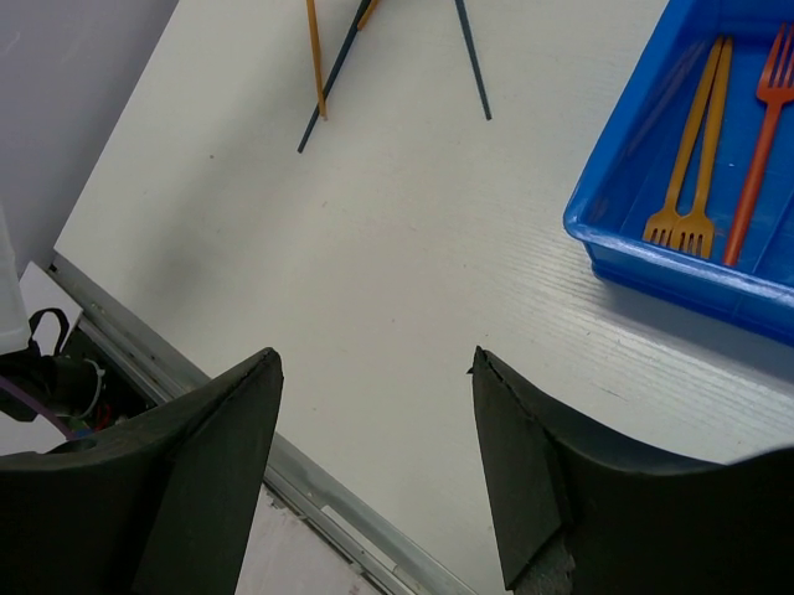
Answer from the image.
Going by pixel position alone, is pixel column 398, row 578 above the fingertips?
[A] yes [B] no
B
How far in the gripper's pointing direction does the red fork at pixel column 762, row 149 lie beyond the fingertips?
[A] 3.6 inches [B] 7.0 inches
B
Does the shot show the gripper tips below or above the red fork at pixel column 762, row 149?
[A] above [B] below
B
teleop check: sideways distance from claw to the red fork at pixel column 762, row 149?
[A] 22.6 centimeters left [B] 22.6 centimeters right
B
